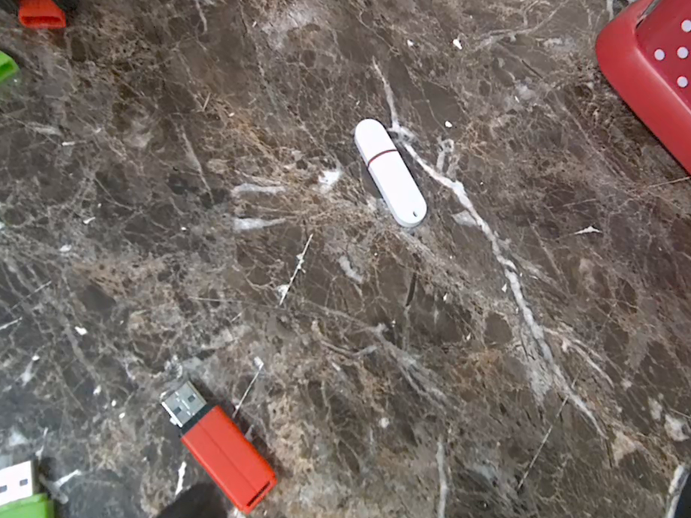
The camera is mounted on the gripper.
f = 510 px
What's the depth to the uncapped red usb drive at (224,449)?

0.222 m.

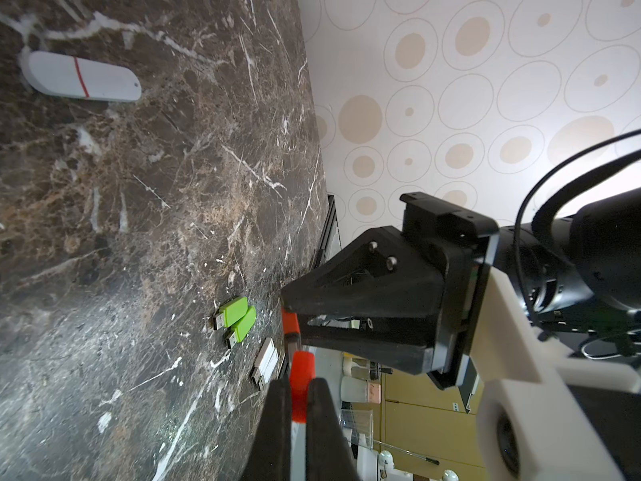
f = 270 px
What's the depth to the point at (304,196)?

0.520 m.

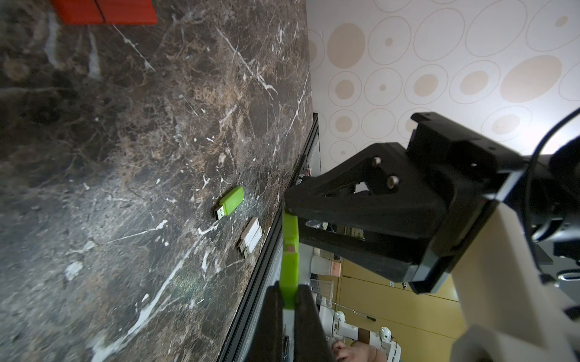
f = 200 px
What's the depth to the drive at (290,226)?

0.113 m.

